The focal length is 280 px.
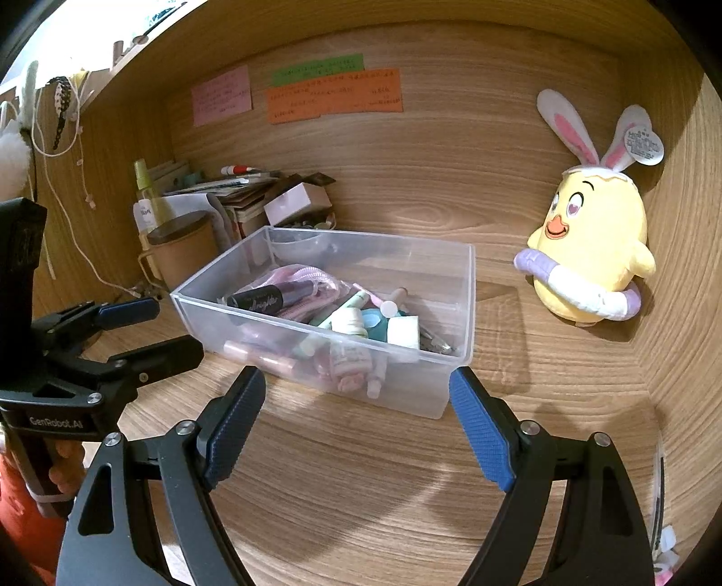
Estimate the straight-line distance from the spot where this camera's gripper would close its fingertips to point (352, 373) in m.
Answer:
0.06

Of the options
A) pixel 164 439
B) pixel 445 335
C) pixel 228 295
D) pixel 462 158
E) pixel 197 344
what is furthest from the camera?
pixel 462 158

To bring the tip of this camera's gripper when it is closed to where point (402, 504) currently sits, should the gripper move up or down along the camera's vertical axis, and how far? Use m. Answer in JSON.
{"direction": "down", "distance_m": 0.095}

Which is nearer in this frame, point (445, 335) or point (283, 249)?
point (445, 335)

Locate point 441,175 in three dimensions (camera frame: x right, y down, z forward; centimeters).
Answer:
(11.6, -16.8, 34.0)

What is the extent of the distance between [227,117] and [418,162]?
0.34 m

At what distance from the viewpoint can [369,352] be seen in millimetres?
168

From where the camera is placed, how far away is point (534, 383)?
20.3 centimetres

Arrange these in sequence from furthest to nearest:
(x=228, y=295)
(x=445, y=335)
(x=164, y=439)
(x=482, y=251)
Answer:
(x=482, y=251)
(x=228, y=295)
(x=445, y=335)
(x=164, y=439)

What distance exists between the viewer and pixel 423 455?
170 millimetres

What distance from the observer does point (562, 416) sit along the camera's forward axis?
16.9 centimetres

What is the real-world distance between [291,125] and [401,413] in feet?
1.35

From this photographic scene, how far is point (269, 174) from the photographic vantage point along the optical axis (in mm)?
390

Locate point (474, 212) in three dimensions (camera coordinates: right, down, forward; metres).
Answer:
(0.166, -0.121, 0.354)

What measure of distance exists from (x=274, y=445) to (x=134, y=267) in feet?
1.53

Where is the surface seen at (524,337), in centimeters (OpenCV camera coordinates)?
(17.5, 4.1, 25.0)

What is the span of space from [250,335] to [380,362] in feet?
0.35

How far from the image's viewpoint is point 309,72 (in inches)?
11.86

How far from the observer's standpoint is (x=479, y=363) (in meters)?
0.23

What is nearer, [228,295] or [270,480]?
[270,480]

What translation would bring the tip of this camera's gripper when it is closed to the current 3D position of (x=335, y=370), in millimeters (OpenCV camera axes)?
(-16, 15, 67)

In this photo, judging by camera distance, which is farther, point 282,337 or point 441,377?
point 282,337

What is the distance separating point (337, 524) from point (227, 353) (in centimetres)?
18.9

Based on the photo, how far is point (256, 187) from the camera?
0.36 m

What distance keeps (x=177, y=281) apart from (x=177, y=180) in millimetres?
253

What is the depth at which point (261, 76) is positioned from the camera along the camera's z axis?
31.8 centimetres

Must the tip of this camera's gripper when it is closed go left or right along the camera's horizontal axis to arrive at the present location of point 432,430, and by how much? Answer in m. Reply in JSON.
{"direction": "right", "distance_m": 0.056}
